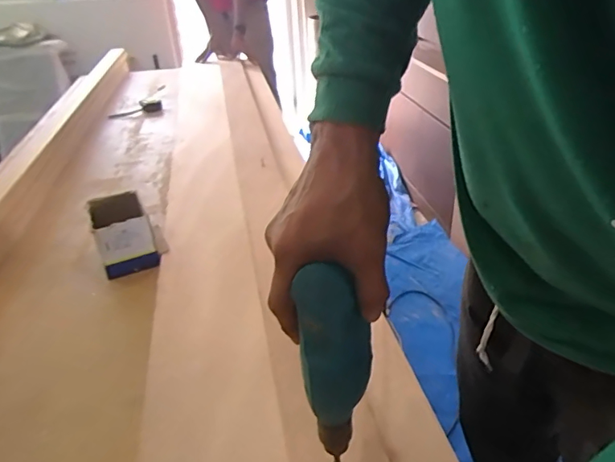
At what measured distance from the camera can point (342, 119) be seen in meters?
0.349

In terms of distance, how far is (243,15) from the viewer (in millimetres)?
2365

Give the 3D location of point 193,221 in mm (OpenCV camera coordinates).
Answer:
(-239, -19, 1021)

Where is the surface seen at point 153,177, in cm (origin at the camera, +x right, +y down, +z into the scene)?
(-39.4, -13.8, 125.4)

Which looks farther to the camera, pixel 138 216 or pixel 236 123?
pixel 236 123

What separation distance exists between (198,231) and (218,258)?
0.420ft

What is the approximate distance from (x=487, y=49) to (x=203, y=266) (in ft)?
2.330

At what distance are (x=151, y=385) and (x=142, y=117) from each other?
1.314 meters

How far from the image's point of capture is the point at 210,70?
227.9 cm

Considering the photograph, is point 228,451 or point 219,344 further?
point 219,344

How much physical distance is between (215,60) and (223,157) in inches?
51.01

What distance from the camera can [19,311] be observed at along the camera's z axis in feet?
2.537

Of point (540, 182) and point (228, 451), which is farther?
point (228, 451)

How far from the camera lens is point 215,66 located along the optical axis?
2.288 meters

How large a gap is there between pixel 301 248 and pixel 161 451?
0.362 meters

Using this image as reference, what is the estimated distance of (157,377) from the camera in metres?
0.653

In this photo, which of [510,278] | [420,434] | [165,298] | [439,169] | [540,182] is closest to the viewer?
[540,182]

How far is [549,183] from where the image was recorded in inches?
9.91

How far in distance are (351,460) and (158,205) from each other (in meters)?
0.768

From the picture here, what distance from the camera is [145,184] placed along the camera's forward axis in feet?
3.975

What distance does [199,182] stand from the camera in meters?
1.191

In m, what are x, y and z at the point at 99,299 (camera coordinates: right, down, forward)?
(-0.356, 0.118, 0.840)

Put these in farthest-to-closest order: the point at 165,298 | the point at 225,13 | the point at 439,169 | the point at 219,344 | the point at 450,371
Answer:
the point at 225,13 > the point at 439,169 > the point at 450,371 > the point at 165,298 > the point at 219,344
